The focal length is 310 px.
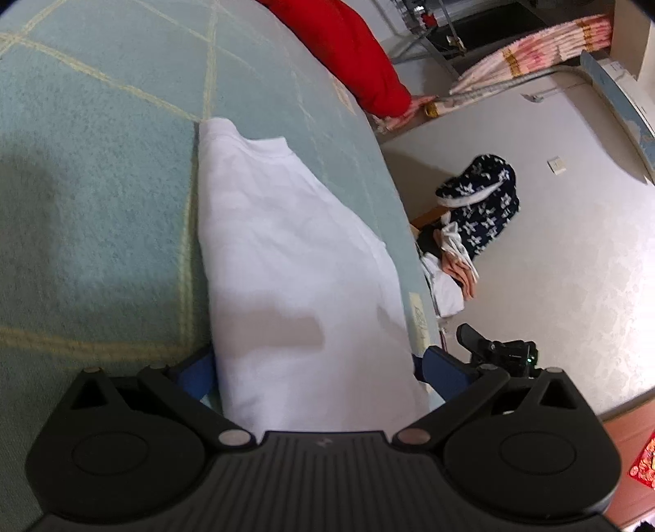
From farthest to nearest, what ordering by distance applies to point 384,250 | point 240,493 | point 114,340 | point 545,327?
1. point 545,327
2. point 384,250
3. point 114,340
4. point 240,493

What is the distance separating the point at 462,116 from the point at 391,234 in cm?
153.2

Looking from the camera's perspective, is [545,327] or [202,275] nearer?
[202,275]

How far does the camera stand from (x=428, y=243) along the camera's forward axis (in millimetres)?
1185

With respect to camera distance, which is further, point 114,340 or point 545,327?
point 545,327

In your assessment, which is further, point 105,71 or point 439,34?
point 439,34

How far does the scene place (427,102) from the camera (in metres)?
1.65

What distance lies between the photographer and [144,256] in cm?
11.8

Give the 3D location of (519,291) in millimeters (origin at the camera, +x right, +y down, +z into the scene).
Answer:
(924, 87, 1240)

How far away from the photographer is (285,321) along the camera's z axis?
15.8cm

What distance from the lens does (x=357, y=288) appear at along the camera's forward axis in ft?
0.81

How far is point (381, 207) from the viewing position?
49.4 cm

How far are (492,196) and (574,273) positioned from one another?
0.60 metres

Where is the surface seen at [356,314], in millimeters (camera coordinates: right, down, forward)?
(23, 31, 229)

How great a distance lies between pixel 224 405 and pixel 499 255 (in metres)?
1.50

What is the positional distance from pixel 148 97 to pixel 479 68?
1.97m

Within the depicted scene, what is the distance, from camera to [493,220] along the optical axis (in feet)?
3.75

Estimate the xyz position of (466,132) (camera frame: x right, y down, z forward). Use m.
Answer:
(0.814, -0.822, 1.493)

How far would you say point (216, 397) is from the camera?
0.13 metres

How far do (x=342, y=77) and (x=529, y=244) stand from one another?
1176 mm

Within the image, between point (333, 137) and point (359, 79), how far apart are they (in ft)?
1.30

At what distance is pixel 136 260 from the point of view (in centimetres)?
11.3

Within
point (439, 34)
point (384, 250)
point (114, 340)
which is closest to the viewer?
point (114, 340)
